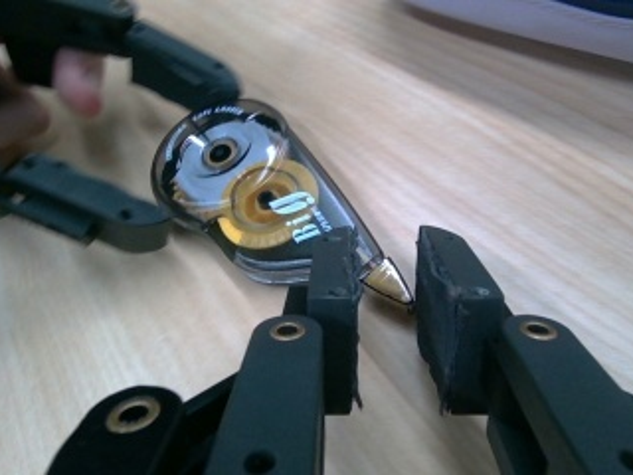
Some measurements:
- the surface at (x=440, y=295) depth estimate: 7.6 cm
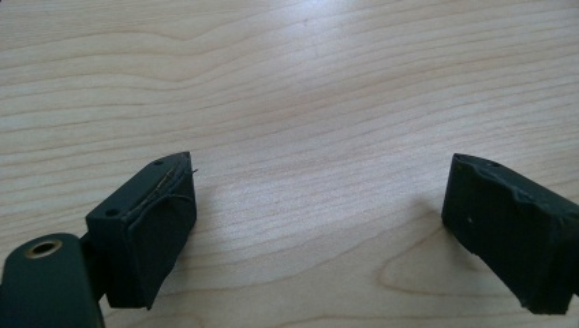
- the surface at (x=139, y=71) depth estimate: 12.8 cm
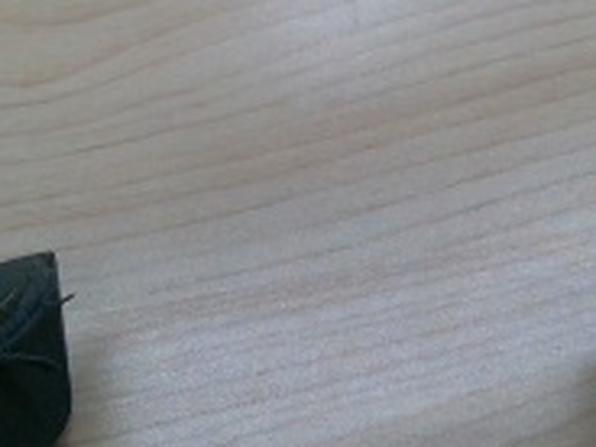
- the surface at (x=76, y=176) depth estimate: 11.8 cm
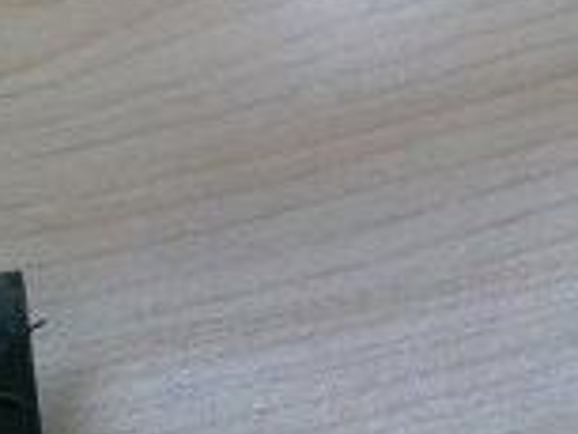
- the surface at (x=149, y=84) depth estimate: 12.8 cm
